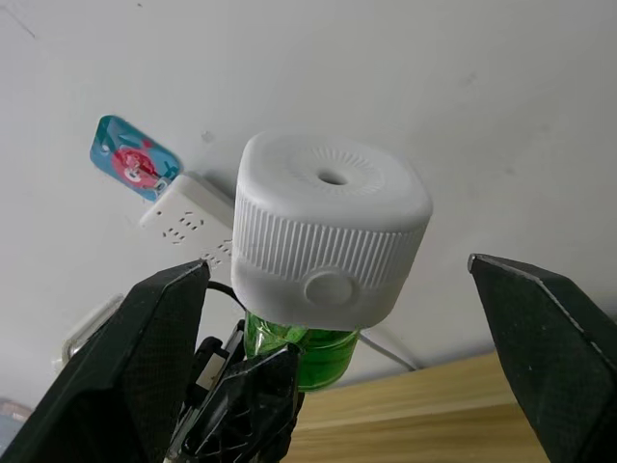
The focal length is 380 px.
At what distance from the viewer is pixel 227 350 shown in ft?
0.624

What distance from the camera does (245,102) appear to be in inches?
10.95

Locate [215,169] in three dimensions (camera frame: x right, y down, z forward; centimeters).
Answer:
(-8.2, -5.1, 32.9)

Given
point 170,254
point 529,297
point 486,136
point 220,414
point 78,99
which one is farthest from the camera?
point 170,254

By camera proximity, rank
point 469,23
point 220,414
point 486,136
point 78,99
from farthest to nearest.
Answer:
point 78,99 → point 486,136 → point 469,23 → point 220,414

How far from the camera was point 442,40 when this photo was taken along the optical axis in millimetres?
219

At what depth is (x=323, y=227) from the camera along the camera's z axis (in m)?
0.082

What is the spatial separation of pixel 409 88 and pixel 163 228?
243 mm

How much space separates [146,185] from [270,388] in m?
0.290

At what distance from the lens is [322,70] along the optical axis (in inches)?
9.81

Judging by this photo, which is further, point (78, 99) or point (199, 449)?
point (78, 99)

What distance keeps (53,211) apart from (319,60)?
363 mm

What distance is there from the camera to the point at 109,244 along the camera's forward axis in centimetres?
44.9

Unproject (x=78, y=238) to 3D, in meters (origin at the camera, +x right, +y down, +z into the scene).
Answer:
(-0.283, 0.013, 0.457)

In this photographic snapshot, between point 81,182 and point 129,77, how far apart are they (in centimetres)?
15.2

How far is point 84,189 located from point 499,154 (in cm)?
38.7

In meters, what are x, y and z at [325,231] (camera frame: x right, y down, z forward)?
(0.004, 0.001, 0.082)

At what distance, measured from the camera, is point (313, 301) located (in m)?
0.092

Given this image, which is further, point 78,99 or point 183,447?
point 78,99

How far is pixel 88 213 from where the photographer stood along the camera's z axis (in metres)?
0.415

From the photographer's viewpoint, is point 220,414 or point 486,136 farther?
point 486,136

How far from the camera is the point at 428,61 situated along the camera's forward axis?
22.9 centimetres

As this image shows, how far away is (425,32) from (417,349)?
0.359m
